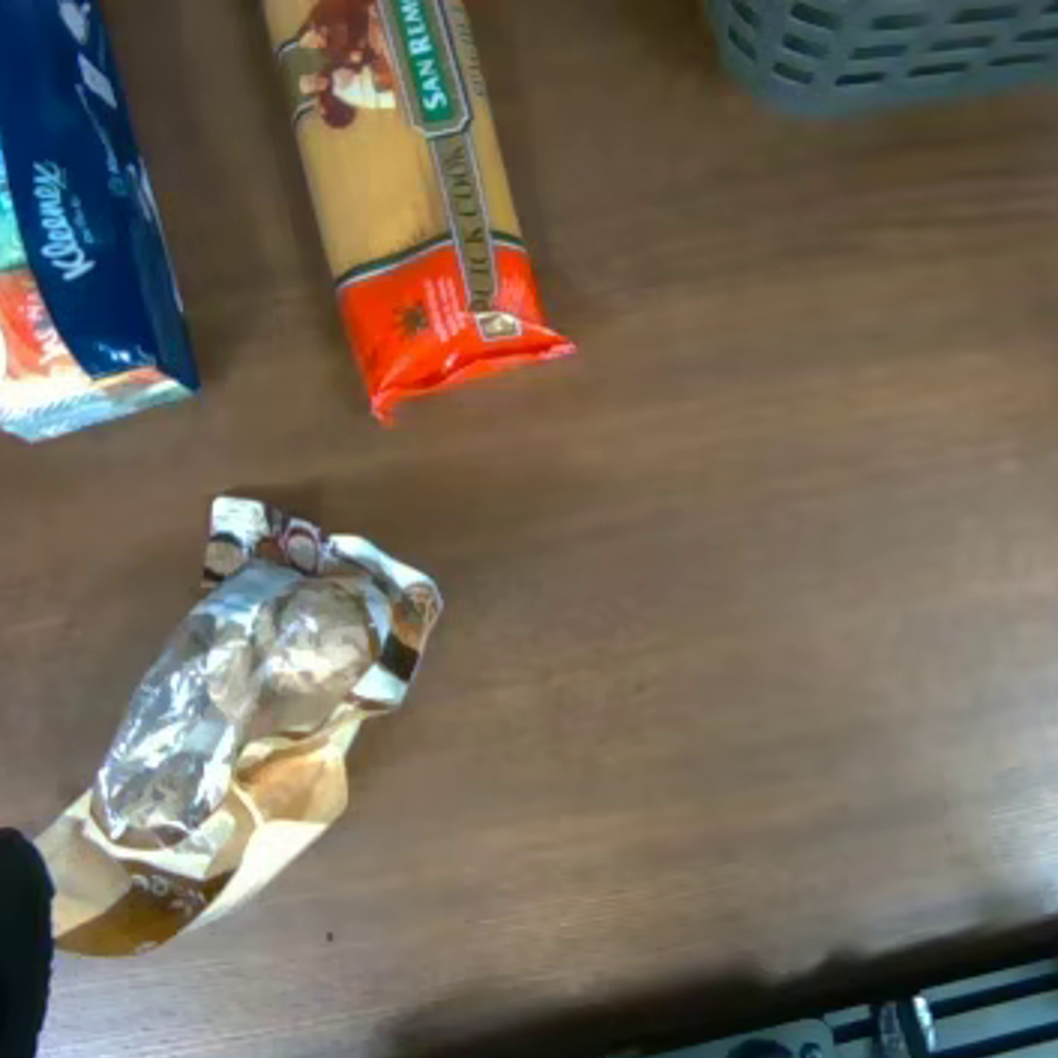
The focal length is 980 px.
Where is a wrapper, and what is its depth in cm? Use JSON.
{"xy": [220, 792], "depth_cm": 35.9}
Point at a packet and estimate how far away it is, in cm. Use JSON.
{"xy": [67, 343], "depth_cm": 35.7}
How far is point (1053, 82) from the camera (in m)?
0.460
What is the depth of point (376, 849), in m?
0.411
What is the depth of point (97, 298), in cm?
36.1
